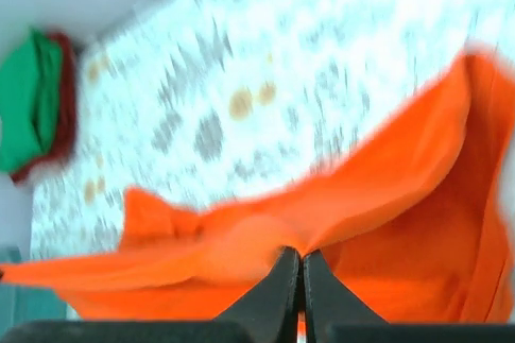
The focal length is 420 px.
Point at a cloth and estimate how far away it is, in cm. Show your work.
Position in the image: (26, 82)
Edge pixels: (21, 167), (29, 32)
Size in pixels = sqrt((29 - 21)^2 + (167 - 32)^2) = 135 px
Actual size: about 22.6 cm
Depth = focal length * actual size / size in pixels = 420 * 22.6 / 135 = 70.3 cm
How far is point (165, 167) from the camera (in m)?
0.535
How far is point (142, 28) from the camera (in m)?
0.604
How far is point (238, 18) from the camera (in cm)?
47.0
